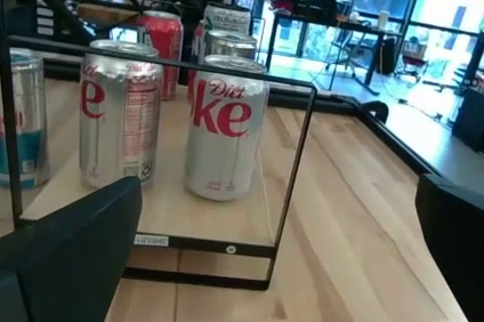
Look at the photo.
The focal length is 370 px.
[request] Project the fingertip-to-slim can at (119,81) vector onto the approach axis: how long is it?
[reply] 18.1cm
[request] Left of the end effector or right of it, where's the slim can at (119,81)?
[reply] left
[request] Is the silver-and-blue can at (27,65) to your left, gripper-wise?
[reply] yes
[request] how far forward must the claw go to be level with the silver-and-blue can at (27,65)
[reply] 24.5cm
